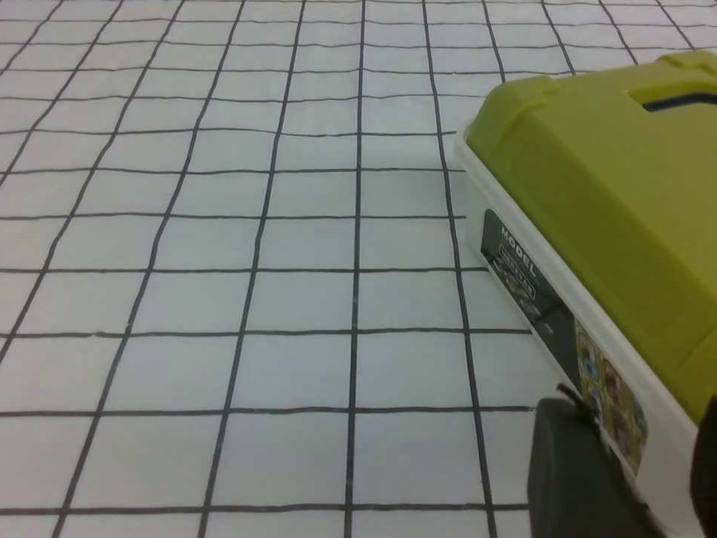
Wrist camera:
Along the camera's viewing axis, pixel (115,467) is 24.6 centimeters out.
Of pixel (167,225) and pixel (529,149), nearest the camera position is pixel (529,149).
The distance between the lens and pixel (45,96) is 44.6 centimeters.
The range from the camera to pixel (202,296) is 30.9 centimeters.
